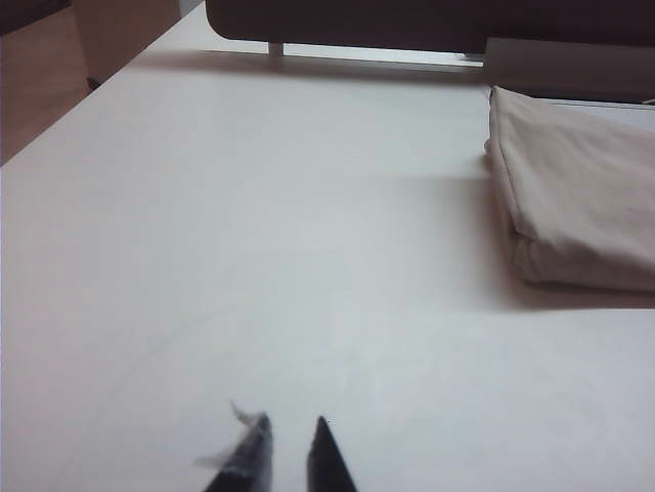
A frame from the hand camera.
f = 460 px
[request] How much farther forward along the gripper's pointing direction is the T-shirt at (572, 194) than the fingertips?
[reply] 25.5 centimeters.
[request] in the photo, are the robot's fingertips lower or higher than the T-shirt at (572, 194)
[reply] Lower.
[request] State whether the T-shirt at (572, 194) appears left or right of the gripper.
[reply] Right.
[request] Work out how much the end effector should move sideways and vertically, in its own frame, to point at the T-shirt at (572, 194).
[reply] 18.0 centimeters right and 5.3 centimeters down.
